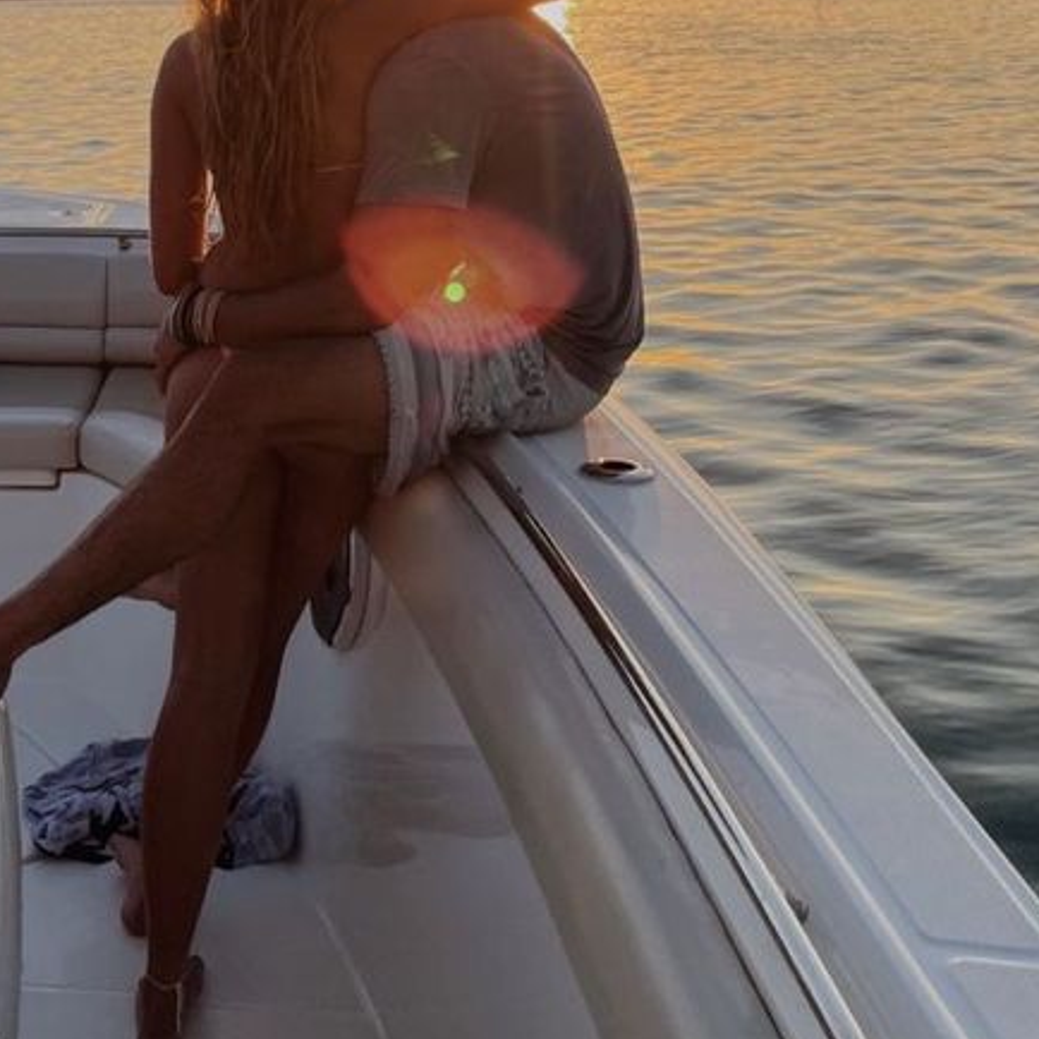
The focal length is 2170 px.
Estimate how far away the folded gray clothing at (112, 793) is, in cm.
256.4
